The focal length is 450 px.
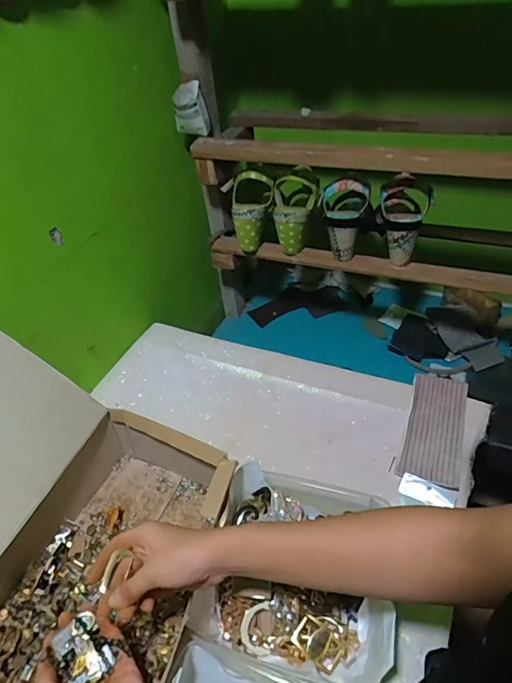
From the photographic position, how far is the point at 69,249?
690 mm

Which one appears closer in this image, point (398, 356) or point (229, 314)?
point (398, 356)

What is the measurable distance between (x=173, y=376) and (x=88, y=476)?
22.7 centimetres

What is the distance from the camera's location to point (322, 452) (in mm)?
656

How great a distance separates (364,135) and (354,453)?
588 millimetres

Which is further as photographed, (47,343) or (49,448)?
(47,343)

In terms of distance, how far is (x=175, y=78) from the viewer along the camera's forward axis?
0.786 meters

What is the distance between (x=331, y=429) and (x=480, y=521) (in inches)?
13.66

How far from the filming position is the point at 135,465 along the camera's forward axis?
2.187 ft

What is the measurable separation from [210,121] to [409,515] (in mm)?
735

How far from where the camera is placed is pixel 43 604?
511mm

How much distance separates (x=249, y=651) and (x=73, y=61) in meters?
0.774

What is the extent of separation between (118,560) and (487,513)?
12.91 inches

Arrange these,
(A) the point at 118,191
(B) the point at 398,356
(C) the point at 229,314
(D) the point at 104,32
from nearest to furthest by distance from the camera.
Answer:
(D) the point at 104,32 → (A) the point at 118,191 → (B) the point at 398,356 → (C) the point at 229,314

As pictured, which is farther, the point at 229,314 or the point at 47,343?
the point at 229,314

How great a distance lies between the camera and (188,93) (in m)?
0.797

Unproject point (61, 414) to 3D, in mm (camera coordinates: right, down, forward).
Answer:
(-252, 94, 581)

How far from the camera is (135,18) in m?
0.696

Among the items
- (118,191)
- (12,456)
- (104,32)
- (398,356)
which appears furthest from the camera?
(398,356)

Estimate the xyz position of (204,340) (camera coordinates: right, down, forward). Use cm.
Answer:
(-9.8, -0.2, 84.7)

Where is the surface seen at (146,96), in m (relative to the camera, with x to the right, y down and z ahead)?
(-0.187, -0.418, 0.763)

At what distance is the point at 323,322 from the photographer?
108.8cm

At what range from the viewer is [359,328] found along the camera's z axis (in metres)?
1.050
